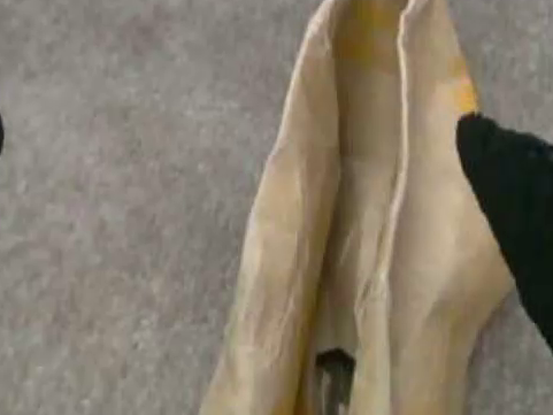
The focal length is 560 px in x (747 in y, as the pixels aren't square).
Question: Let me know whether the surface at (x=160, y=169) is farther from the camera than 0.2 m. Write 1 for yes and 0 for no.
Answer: 1

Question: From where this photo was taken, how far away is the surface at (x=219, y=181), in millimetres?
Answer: Roughly 253 mm from the viewpoint.

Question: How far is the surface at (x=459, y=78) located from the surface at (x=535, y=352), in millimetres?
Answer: About 79 mm apart.

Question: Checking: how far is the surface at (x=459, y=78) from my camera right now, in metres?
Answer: Its depth is about 0.213 m.

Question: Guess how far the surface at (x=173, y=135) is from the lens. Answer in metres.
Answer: The surface at (x=173, y=135) sits about 0.262 m away.

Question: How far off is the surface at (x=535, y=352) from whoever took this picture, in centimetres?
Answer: Close to 22.5 cm.

